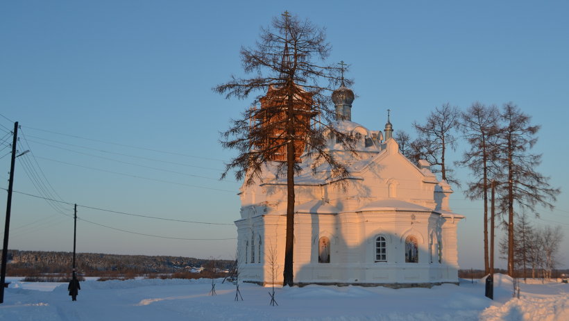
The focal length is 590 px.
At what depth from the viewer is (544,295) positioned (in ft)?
86.6

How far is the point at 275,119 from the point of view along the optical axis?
2714 cm

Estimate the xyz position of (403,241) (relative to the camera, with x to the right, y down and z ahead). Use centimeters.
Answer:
(615, 418, 3028)

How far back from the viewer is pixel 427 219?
3084 cm

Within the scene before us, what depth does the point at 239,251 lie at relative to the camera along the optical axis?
121ft

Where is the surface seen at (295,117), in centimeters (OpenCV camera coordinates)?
(51, -192, 2595)

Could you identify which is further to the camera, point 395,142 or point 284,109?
point 395,142

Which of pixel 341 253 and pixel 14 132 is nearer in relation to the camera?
pixel 14 132

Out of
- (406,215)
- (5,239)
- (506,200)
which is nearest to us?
(5,239)

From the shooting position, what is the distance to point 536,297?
80.8ft

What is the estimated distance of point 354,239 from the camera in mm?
31672

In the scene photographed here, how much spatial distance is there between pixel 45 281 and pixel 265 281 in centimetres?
2530

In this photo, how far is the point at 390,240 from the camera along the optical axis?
3039cm

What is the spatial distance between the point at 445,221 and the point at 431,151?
301 inches

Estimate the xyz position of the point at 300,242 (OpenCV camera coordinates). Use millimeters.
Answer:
(893, 4467, 32094)

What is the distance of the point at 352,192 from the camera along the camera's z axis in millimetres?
32156

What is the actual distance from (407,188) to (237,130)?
39.1 ft

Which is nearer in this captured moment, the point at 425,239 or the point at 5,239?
the point at 5,239

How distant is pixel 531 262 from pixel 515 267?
5.04 ft

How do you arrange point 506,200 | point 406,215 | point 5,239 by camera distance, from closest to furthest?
point 5,239
point 406,215
point 506,200

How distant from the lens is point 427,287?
30234 mm

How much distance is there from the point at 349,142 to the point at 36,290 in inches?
828

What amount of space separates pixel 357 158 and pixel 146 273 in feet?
159
